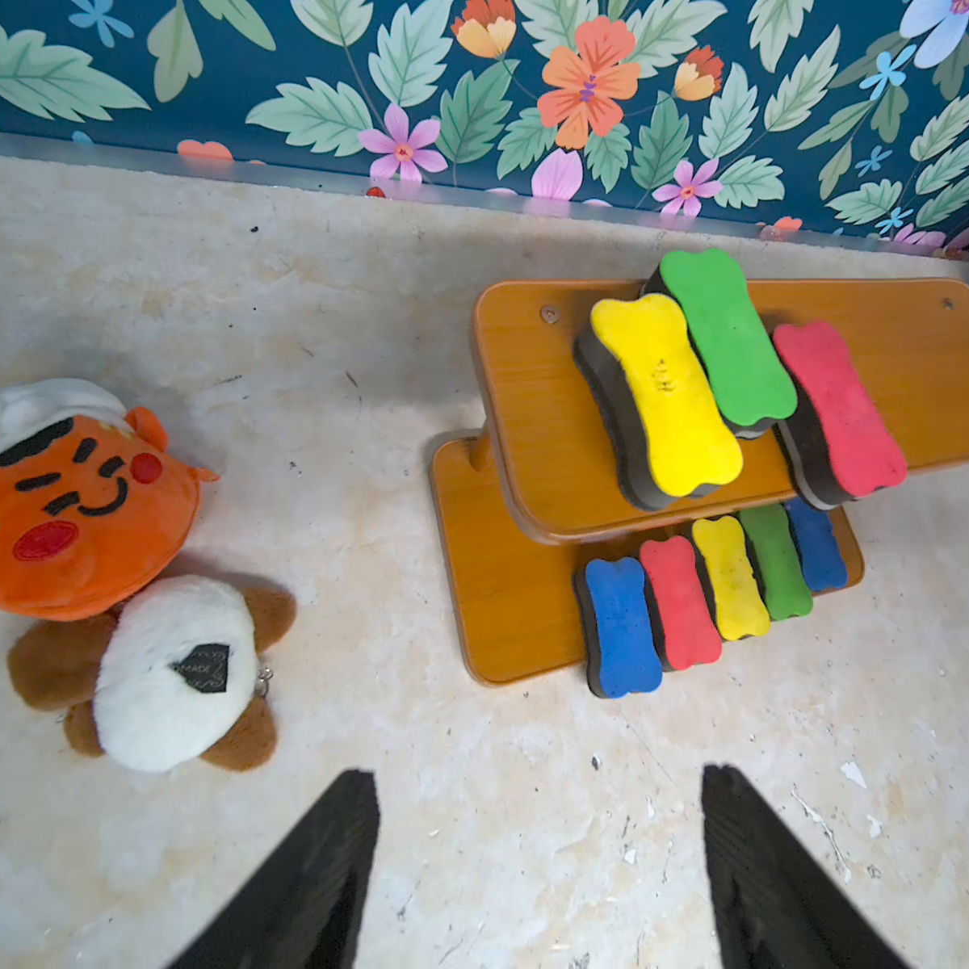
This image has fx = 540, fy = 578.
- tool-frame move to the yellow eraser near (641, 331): Right 3.2 cm, up 4.8 cm, forward 13.2 cm
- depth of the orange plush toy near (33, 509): 20.7 cm
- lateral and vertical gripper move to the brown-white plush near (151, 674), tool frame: Left 16.3 cm, down 7.5 cm
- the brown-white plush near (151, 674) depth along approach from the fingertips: 10.3 cm
